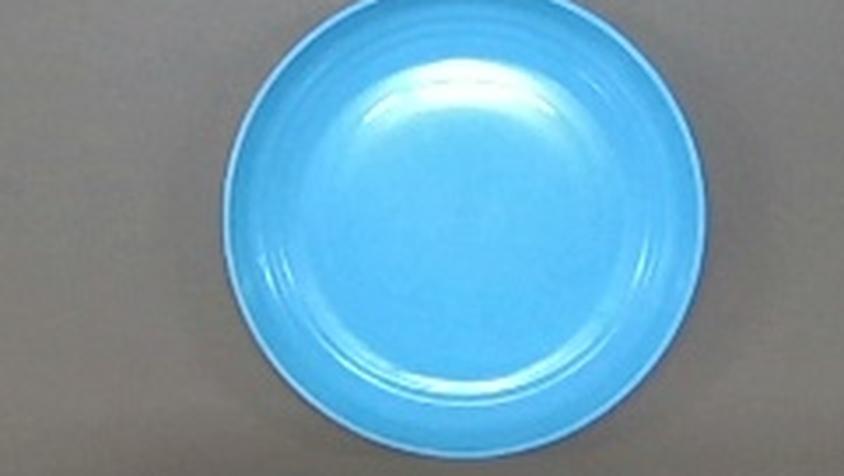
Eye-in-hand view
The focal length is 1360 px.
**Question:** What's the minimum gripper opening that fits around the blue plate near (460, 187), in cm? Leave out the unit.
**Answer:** 19.6

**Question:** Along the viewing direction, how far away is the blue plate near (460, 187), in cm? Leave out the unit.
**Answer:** 57.2

